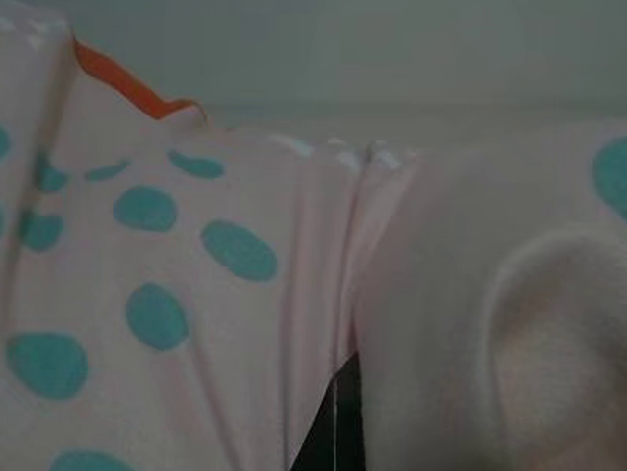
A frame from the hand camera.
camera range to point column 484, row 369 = 6 centimetres.
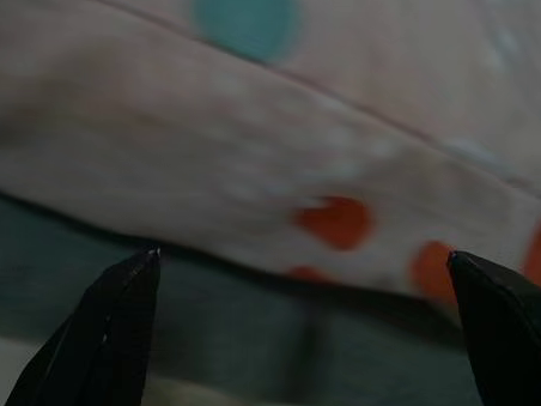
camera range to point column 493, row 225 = 15 centimetres.
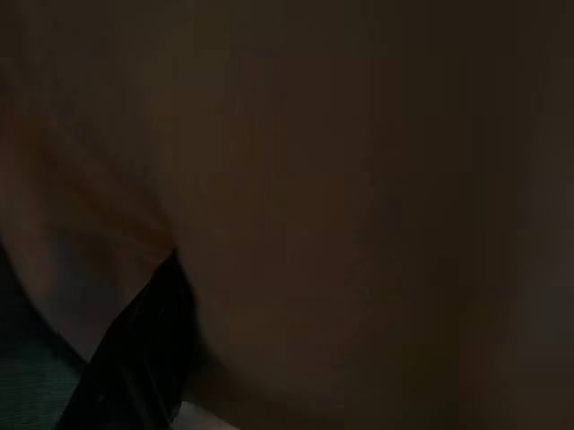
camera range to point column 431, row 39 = 9 centimetres.
